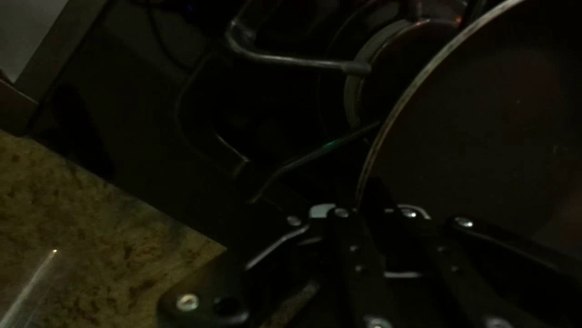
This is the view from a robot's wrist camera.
Q1. How far does point (525, 139) lie from the point of view of this shot?
A1. 16.9 cm

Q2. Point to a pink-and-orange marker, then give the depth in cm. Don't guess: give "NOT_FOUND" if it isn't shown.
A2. NOT_FOUND

